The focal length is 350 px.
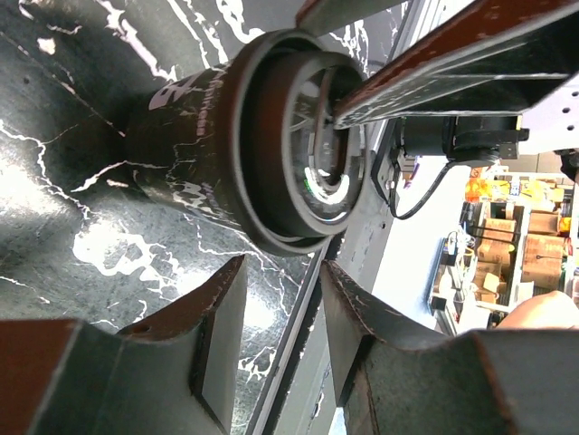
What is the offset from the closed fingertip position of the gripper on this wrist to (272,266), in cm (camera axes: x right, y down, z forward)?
(-1.3, 1.9, 14.5)

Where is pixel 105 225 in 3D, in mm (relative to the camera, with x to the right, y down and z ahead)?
(-93, 2, 177)

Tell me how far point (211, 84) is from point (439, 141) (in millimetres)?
382

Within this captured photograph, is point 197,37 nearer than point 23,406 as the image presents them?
No

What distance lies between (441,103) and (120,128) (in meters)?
0.151

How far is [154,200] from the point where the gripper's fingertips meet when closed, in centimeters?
8.8

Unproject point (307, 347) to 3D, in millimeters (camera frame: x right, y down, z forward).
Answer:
(16, 127, 353)

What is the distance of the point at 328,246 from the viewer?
0.382 metres

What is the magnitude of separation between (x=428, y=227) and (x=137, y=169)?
0.615m

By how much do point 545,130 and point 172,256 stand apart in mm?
383

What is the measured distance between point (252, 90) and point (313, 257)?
24.6 cm

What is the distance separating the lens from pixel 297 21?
0.464 feet

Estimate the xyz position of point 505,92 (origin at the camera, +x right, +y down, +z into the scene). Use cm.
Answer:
(8.6, -5.1, 14.0)

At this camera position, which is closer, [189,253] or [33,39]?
[33,39]

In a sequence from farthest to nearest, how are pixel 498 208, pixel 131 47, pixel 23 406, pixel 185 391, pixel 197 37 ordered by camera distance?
pixel 498 208, pixel 197 37, pixel 131 47, pixel 185 391, pixel 23 406

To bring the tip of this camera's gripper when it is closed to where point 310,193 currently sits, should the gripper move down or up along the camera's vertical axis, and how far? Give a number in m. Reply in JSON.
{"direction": "up", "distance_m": 0.029}

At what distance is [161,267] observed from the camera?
20.6cm

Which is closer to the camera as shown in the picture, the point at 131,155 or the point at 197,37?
the point at 131,155

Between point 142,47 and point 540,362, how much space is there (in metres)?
0.208

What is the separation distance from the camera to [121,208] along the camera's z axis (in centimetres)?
18.3

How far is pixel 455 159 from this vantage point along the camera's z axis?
43.3cm

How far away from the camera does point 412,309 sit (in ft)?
2.119

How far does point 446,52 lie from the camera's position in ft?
0.349

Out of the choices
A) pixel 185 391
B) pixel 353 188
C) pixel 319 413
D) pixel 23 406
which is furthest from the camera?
pixel 319 413

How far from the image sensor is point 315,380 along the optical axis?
37.0 cm

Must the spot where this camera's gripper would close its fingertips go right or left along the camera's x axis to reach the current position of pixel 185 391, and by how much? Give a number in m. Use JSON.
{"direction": "left", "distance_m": 0.016}

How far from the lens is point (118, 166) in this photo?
17.9 centimetres
